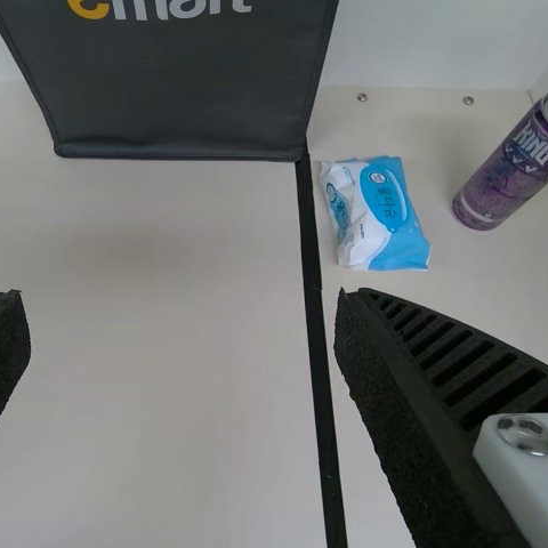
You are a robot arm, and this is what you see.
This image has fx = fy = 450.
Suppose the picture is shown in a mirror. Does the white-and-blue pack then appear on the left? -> yes
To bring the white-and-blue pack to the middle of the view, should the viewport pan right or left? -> right
